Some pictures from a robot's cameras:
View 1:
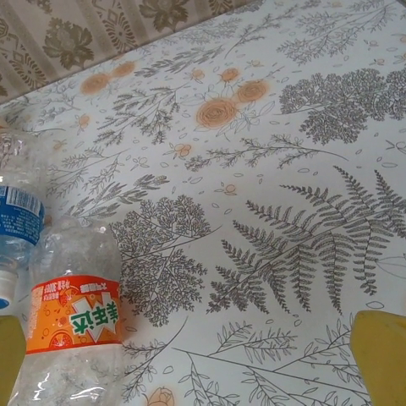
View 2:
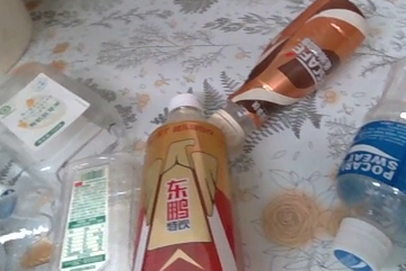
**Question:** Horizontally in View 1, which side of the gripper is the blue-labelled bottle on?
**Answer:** Left

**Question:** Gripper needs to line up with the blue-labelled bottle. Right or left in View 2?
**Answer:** Right

